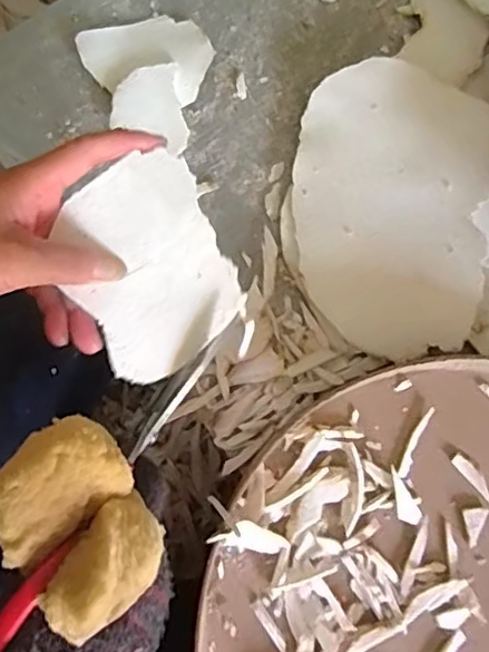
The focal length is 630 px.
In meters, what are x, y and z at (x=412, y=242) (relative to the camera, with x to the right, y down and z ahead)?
(0.108, -0.056, 0.418)

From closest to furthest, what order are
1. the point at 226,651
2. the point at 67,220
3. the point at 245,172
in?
1. the point at 67,220
2. the point at 226,651
3. the point at 245,172

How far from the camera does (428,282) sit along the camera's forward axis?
0.41m

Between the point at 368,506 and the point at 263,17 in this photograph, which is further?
the point at 263,17

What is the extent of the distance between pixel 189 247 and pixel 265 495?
0.508 feet

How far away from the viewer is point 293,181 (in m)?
0.43

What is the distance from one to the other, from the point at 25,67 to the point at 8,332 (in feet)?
0.68

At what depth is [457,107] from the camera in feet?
1.41

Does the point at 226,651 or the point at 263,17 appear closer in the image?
the point at 226,651

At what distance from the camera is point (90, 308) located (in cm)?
33.0

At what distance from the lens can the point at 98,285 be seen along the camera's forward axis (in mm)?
330

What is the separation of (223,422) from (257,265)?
4.05 inches

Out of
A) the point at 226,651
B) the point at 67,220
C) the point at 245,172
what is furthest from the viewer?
the point at 245,172

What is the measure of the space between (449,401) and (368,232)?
0.11 metres

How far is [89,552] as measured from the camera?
27.1cm

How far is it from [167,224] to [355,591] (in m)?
0.23

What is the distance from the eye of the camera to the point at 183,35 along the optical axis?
45.3cm

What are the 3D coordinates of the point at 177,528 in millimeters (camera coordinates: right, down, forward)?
(-58, 162, 566)

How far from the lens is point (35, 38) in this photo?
0.45m

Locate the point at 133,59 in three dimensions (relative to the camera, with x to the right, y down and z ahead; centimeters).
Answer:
(-8.3, -20.1, 44.3)

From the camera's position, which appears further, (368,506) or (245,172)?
(245,172)

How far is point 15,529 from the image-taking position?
0.889ft

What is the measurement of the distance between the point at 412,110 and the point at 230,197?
0.14 m
